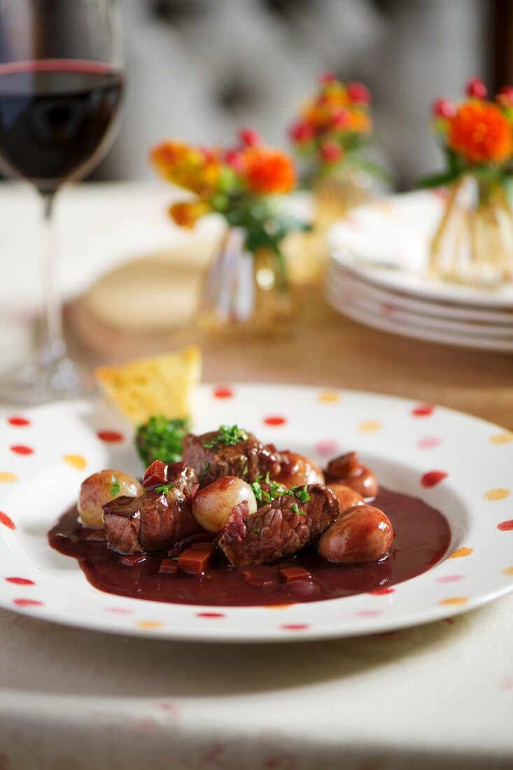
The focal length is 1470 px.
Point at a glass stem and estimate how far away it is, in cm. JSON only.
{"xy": [50, 289], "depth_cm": 96.2}
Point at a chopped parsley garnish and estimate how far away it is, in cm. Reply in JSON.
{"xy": [162, 439], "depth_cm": 78.9}
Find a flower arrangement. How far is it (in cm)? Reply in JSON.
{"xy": [232, 185], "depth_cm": 102.5}
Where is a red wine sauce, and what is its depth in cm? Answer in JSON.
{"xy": [264, 577], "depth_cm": 65.9}
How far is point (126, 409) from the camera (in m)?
0.827
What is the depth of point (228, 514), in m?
0.686
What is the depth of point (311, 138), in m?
1.217
